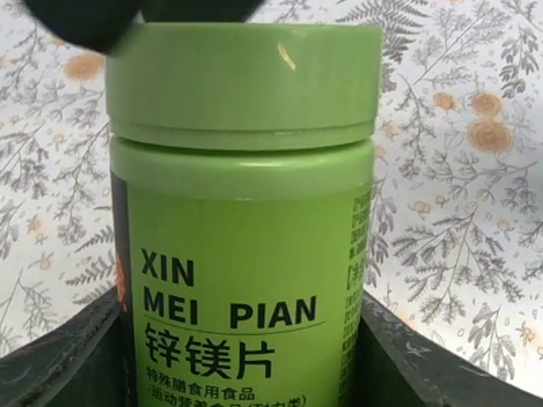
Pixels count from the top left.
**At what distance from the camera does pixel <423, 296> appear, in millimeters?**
454 mm

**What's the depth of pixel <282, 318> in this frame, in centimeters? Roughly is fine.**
10 cm

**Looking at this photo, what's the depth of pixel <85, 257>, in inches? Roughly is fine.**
19 in

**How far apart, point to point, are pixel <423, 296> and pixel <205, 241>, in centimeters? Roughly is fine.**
39 cm

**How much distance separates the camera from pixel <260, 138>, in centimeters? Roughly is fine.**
9 cm

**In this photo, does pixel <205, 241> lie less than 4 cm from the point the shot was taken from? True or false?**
False

